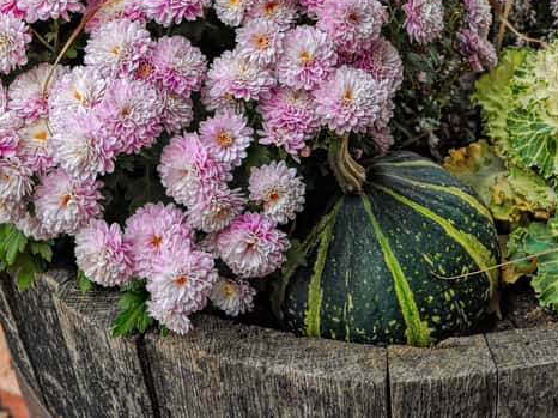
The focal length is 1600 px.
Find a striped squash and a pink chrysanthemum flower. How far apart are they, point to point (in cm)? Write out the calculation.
Striped squash: at (394, 260), depth ≈ 99.8 cm
Pink chrysanthemum flower: at (144, 60), depth ≈ 95.7 cm
Difference across the image ≈ 19.8 cm
Depth difference = 99.8 - 95.7 = 4.1 cm
Distance = sqrt(difference across the image^2 + depth difference^2) = sqrt(19.8^2 + 4.1^2) = 20.2 cm
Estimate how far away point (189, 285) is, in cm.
94.0
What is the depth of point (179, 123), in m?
0.960
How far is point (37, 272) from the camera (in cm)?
99.9
